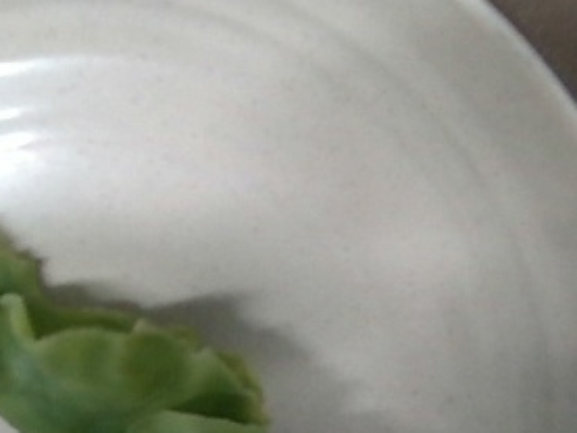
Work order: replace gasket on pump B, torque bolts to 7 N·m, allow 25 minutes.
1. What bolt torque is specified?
The specified bolt torque is 7 N·m.
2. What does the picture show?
A ruffled green, leafy-looking object sits at the lower left on a pale, glossy plate with a curved rim.
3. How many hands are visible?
None.
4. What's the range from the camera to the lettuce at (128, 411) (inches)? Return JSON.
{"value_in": 5.3}
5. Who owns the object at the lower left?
I can't tell who owns it from the photo.
